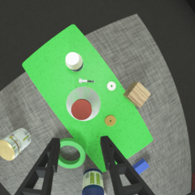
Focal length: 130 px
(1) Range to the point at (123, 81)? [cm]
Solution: 38.2
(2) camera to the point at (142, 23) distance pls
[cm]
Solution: 36.9
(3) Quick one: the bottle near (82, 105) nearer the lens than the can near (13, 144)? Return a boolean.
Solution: True
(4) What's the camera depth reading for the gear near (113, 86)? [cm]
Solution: 36.6
